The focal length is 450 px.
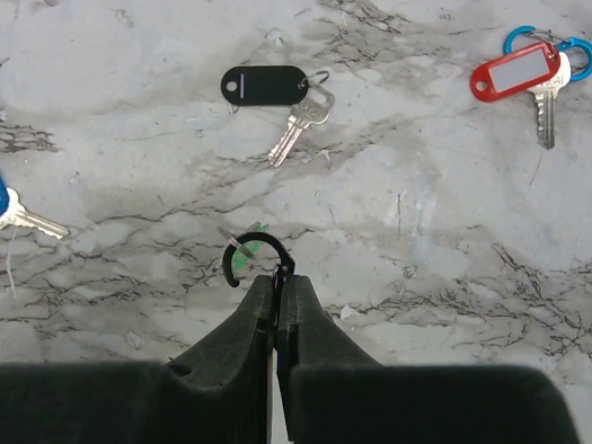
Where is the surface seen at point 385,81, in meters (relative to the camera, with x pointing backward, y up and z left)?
(-0.252, 0.080, -0.051)

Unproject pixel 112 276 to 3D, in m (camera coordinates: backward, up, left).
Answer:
(-0.253, -0.031, 0.105)

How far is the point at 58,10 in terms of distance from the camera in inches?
9.88

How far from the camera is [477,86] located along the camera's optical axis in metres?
0.252

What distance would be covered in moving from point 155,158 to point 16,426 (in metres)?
0.235

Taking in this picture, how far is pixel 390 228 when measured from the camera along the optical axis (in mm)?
253

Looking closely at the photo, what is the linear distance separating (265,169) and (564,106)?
6.94 inches

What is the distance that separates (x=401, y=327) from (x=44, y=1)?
0.274 metres

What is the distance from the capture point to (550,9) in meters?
0.252

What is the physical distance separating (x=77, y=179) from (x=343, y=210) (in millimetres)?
152

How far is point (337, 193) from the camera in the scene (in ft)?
0.830

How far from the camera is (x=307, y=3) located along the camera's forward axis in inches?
9.91

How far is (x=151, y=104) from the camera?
0.826 ft

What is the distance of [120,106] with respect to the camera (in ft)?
0.826

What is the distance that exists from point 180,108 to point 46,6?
95mm

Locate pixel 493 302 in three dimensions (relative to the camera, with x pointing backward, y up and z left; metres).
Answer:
(-0.254, -0.047, -0.114)

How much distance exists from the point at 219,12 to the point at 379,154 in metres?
0.121

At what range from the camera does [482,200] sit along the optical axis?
253mm
